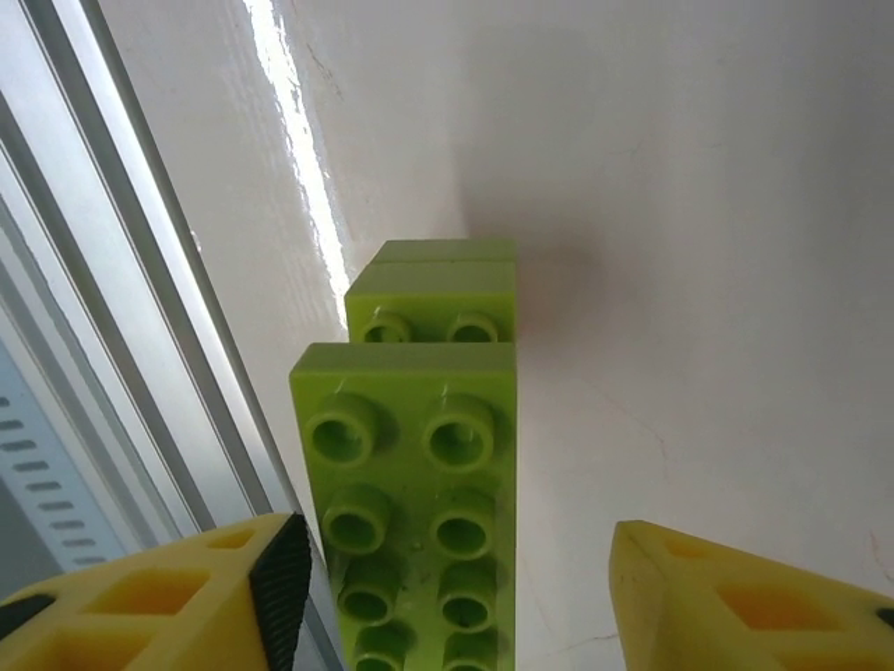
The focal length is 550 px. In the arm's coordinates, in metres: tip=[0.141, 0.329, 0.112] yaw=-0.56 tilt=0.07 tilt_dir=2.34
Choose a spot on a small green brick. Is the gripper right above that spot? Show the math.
Small green brick: pixel (408, 425)
Going straight down, the gripper lands at: (452, 531)
Offset right in the image ≈ -0.006 m
Offset up in the image ≈ 0.026 m
Image right, in the arm's axes = (cos(yaw), sin(yaw)) = (cos(-0.56), sin(-0.56)) = (0.847, -0.531)
Image up, in the arm's axes = (-sin(yaw), cos(yaw)) = (0.531, 0.847)
Move = offset right · image right + offset up · image up = -0.006 · (0.847, -0.531) + 0.026 · (0.531, 0.847) = (0.009, 0.025) m
Target = tip + move = (0.141, 0.329) + (0.009, 0.025) = (0.150, 0.354) m
Length of the move = √(0.009² + 0.025²) = 0.027 m
Lined up (within 0.02 m)? 0.027 ≥ 0.02, so no
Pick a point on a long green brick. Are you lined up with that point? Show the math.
Long green brick: pixel (492, 248)
Going straight down, the gripper lands at: (452, 531)
Offset right in the image ≈ 0.005 m
Offset up in the image ≈ 0.037 m
Image right, in the arm's axes = (cos(yaw), sin(yaw)) = (cos(-0.56), sin(-0.56)) = (0.847, -0.531)
Image up, in the arm's axes = (-sin(yaw), cos(yaw)) = (0.531, 0.847)
Move = offset right · image right + offset up · image up = 0.005 · (0.847, -0.531) + 0.037 · (0.531, 0.847) = (0.024, 0.029) m
Target = tip + move = (0.141, 0.329) + (0.024, 0.029) = (0.165, 0.358) m
Length of the move = √(0.024² + 0.029²) = 0.038 m
Lined up (within 0.02 m)? 0.038 ≥ 0.02, so no
